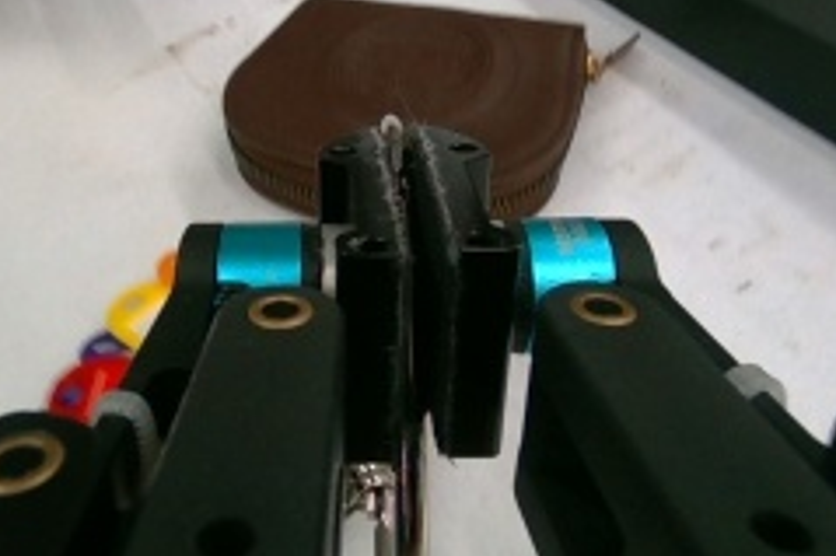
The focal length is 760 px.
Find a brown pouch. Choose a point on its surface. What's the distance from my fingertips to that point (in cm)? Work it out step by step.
Where the fingertips would meet: pixel (395, 277), depth ~ 11.2 cm
Brown pouch: pixel (477, 75), depth ~ 22.8 cm
Forward = object depth - fingertip depth = 22.8 - 11.2 = 11.6 cm
Right of the fingertips ~ 3.4 cm
Down from the fingertips ~ -5.4 cm
Total distance = sqrt(forward**2 + right**2 + down**2) = sqrt(11.6**2 + 3.4**2 + (-5.4)**2) = 13.2 cm
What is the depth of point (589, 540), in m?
0.07
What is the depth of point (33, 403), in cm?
20.9
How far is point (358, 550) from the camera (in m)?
0.17
